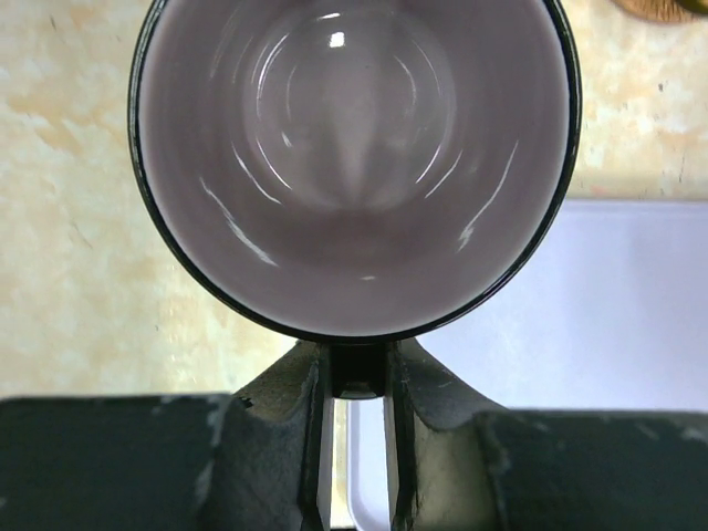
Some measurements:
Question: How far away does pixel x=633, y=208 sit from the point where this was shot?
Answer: Pixel x=633, y=208 has a depth from the camera of 27.1 cm.

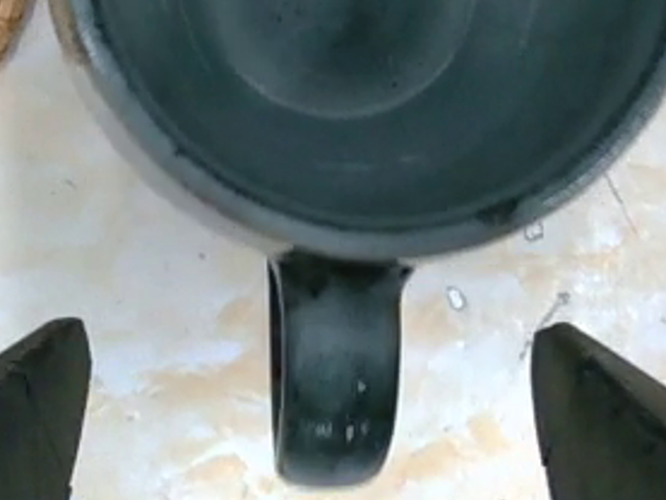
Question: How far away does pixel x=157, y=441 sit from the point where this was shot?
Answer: Pixel x=157, y=441 has a depth from the camera of 22.0 cm.

